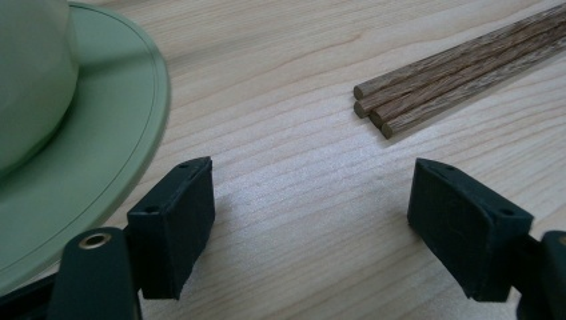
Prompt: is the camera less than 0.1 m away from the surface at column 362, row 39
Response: No

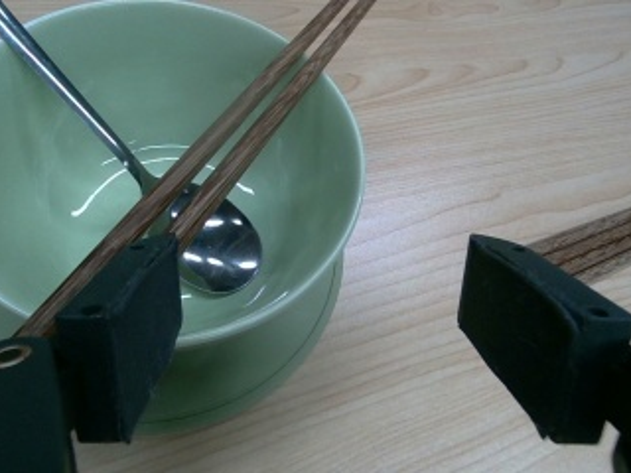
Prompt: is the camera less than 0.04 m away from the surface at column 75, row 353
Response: No

